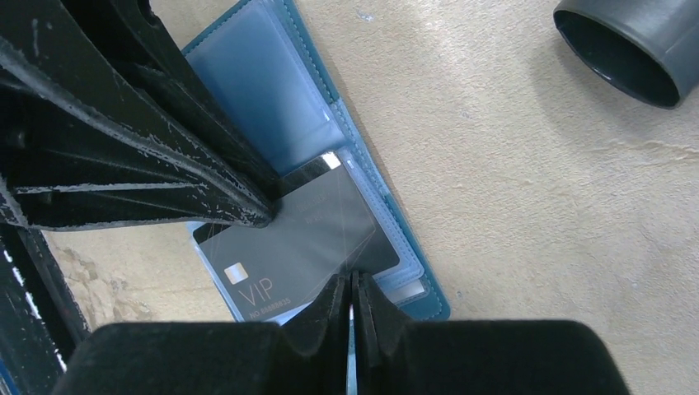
<question>I'm wondering how far the dark grey card marked VIP at (x=297, y=248) is from point (x=601, y=60).</question>
<answer>Around 0.130 m.</answer>
<question>I'm wondering how far point (x=164, y=311) is from point (x=26, y=304).</question>
<answer>Around 0.117 m.</answer>
<question>I'm wondering how far point (x=237, y=81) is from point (x=40, y=275).</question>
<answer>Around 0.207 m.</answer>
<question>I'm wondering how far point (x=453, y=66) is from point (x=161, y=311).</question>
<answer>Around 0.199 m.</answer>
<question>From this vantage point, how far off is point (x=161, y=311)?</question>
<answer>Around 0.203 m.</answer>
<question>Camera distance of the dark grey card marked VIP at (x=297, y=248)?</question>
<answer>Around 0.156 m.</answer>
